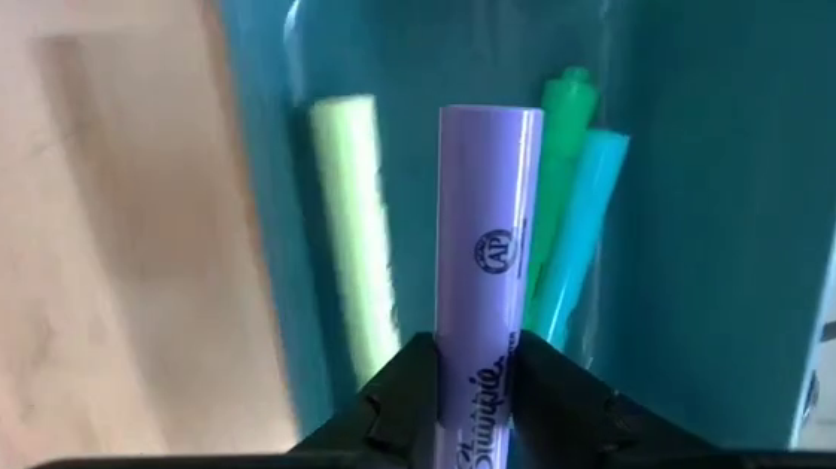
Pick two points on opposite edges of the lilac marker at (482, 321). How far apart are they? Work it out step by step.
True size ~ 1.5 cm
Edges: (437, 319), (520, 323)
Size in pixels = sqrt((520 - 437)**2 + (323 - 319)**2) = 83 px
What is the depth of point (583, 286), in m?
0.194
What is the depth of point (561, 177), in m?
0.164
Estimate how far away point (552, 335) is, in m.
0.182
